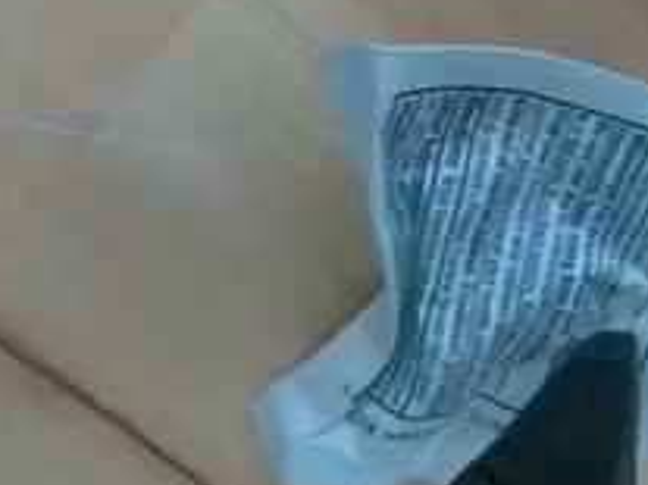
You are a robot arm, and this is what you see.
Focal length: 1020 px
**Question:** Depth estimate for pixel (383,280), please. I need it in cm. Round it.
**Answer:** It's roughly 9 cm from the lens.

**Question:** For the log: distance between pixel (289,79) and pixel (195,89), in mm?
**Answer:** Close to 7 mm.

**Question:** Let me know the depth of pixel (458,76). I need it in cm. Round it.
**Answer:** Roughly 8 cm from the viewpoint.

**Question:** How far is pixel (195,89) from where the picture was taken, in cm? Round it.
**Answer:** Around 8 cm.

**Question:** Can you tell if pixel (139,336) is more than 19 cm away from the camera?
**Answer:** nope

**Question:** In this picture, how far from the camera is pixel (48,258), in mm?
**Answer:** Roughly 91 mm.

